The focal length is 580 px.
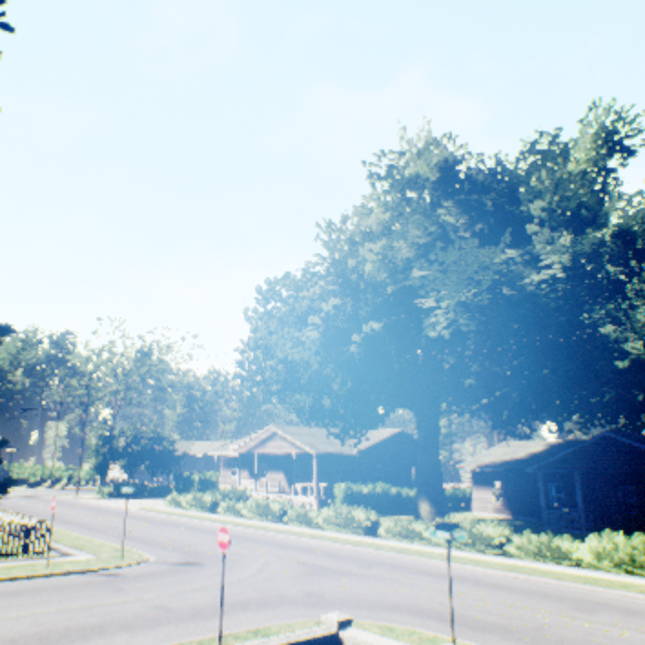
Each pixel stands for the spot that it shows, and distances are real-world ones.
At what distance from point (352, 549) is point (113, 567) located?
443 inches

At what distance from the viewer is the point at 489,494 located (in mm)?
48157

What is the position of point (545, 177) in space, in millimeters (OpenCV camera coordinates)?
(11961, -7914, 32630)

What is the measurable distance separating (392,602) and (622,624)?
18.9 feet

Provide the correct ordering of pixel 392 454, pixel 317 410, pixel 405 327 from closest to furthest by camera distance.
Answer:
pixel 405 327, pixel 317 410, pixel 392 454

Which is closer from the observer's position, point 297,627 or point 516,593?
point 297,627

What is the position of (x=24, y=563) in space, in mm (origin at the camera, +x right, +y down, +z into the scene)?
(-10575, 8525, 20118)

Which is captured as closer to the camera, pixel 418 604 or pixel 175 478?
pixel 418 604

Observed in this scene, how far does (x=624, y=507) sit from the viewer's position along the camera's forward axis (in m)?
43.3

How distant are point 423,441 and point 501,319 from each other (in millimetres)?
10201

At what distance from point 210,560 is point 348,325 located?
508 inches

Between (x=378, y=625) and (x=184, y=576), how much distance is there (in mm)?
7917

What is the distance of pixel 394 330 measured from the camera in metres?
32.2

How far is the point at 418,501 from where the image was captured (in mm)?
35294

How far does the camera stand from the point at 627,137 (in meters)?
30.3

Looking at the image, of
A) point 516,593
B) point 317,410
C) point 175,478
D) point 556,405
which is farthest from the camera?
point 175,478

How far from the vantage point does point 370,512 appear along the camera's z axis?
32096 millimetres

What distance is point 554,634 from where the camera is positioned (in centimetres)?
1472

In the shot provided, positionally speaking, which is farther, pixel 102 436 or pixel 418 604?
pixel 102 436

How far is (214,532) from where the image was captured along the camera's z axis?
31368mm

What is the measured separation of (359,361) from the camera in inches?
1172

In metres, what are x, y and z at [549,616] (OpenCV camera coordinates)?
(5.88, 7.73, 16.46)

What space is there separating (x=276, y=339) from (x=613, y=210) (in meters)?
18.3
